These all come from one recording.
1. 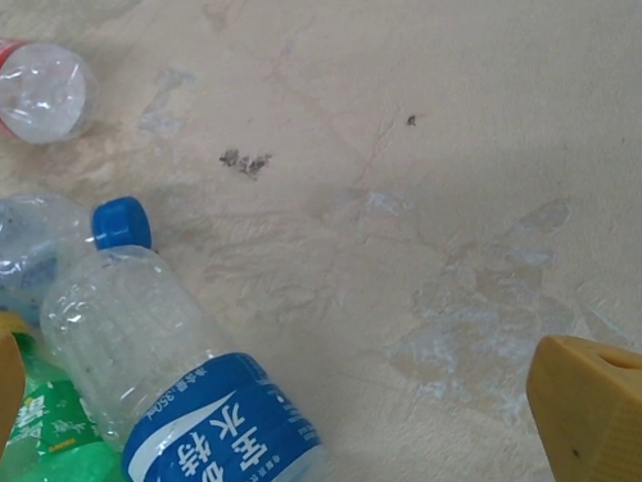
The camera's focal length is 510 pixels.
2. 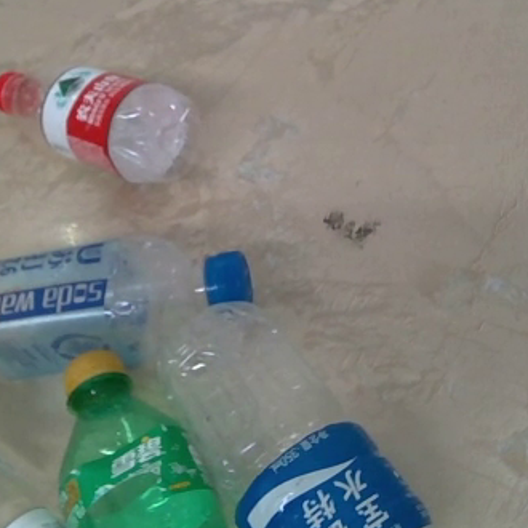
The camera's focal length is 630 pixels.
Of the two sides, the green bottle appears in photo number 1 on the left.
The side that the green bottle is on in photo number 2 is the left.
